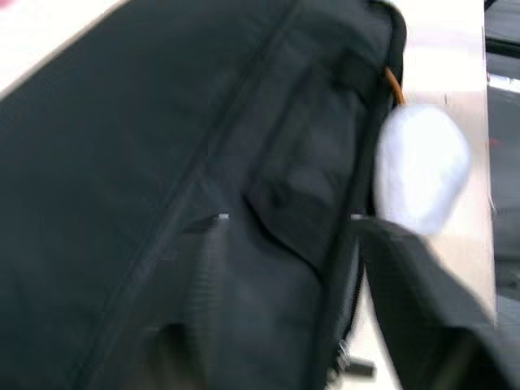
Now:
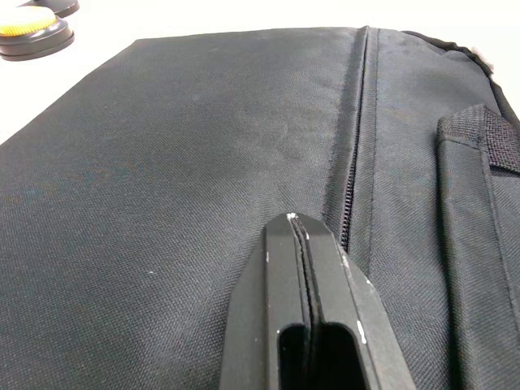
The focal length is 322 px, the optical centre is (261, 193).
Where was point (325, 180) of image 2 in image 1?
[237, 106]
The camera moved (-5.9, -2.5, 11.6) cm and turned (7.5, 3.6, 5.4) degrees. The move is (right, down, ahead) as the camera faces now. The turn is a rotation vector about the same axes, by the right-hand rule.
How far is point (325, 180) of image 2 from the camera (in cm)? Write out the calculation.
Same point in image 1: (237, 106)
Lens distortion: small
With the camera's turn undone = (237, 106) rotated by (-7.5, -3.6, -5.4) degrees = (211, 153)
Parallax in x = 211 - 325 = -114 px
Pixels from centre = 211 - 261 = -50 px
Depth = (focal length · move right - pixels from centre · move ahead) / parallax = (322 · (-5.9) - (-50) · 11.6) / (-114) = (-1899.8 - (-580)) / (-114) = -1319.8 / (-114) = 11.6 cm
